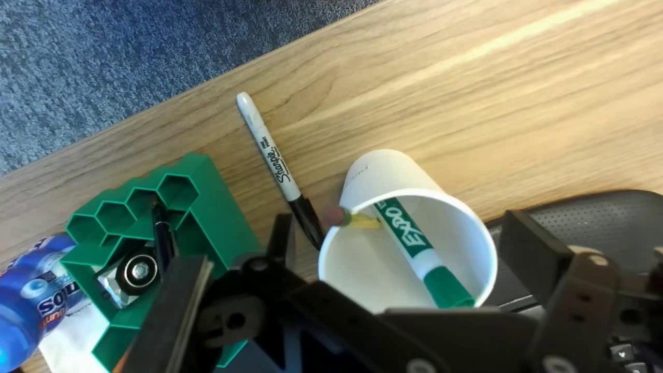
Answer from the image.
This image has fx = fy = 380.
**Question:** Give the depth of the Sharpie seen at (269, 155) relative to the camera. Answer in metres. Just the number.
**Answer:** 0.281

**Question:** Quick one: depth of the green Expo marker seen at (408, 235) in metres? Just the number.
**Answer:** 0.232

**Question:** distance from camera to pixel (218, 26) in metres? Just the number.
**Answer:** 0.987

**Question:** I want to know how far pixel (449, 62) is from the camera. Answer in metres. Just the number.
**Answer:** 0.262

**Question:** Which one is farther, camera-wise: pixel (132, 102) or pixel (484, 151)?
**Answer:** pixel (132, 102)

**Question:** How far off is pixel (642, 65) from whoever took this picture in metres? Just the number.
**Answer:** 0.258

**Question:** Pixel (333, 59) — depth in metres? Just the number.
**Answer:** 0.263

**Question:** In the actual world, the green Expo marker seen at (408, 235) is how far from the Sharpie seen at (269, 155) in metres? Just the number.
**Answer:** 0.118

